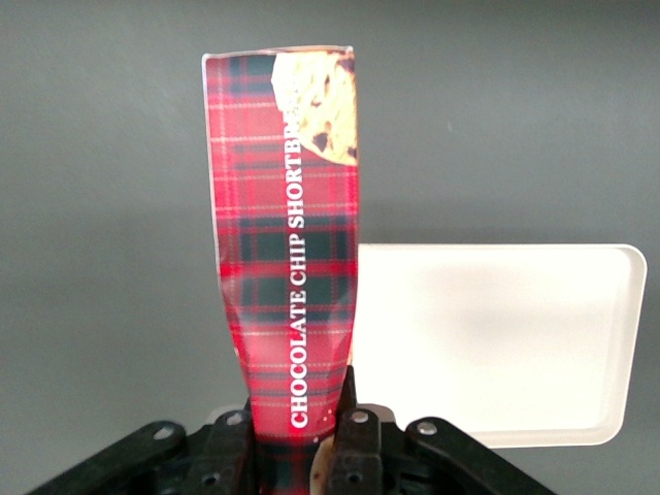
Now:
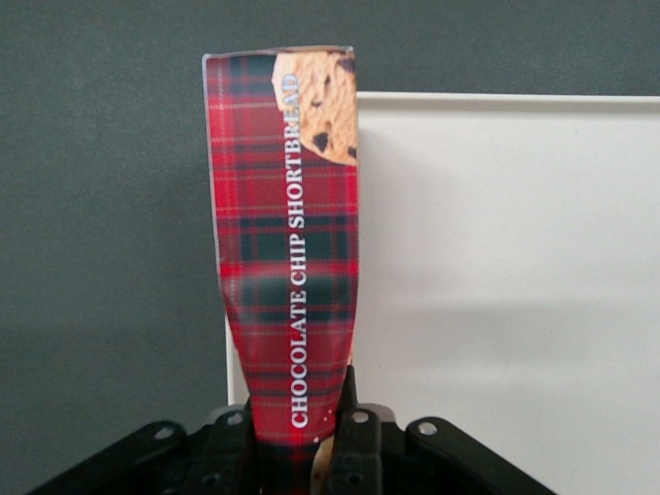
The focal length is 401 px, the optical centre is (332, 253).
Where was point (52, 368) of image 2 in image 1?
hidden
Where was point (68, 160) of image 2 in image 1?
hidden
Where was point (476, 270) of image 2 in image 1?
[447, 319]
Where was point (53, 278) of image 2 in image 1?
hidden
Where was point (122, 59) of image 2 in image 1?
hidden
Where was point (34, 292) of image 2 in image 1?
hidden
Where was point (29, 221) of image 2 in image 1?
hidden
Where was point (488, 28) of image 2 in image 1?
[455, 213]
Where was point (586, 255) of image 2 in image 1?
[498, 312]
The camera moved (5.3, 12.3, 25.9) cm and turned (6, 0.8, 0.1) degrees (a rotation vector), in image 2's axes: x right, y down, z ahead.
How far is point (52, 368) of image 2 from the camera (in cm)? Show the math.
Match in image 1: hidden, so can't triangulate
Depth by eye ~ 21.5 cm
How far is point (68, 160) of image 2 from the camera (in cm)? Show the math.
Match in image 1: hidden, so can't triangulate
Depth by eye ~ 20.6 cm
